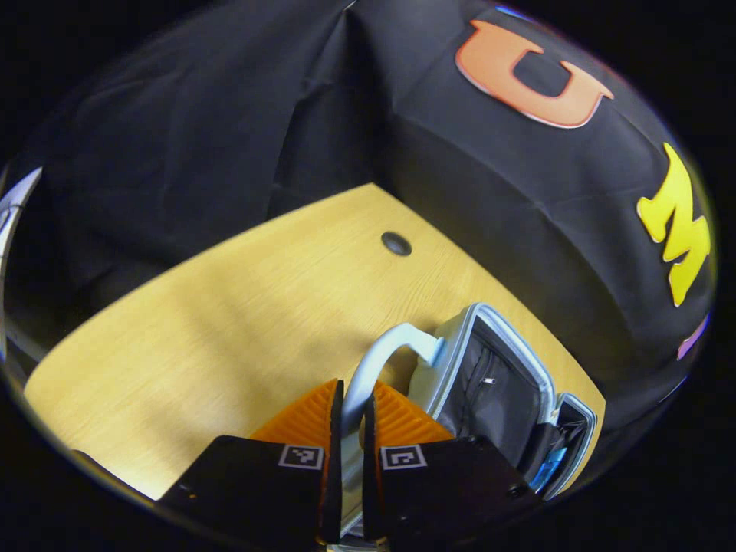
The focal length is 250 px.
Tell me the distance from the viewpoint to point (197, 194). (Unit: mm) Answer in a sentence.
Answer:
The distance from the camera to point (197, 194) is 385 millimetres.
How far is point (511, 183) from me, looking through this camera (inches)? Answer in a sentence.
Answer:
The z-distance from the camera to point (511, 183) is 12.6 inches.
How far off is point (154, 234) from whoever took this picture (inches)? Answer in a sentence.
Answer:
Point (154, 234) lies at roughly 14.9 inches from the camera.
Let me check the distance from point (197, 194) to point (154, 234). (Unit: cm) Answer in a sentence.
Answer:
Measured in 3D, the distance from point (197, 194) to point (154, 234) is 15.0 centimetres.
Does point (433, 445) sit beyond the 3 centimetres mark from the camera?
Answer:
Yes.
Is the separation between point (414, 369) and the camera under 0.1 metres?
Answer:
No.
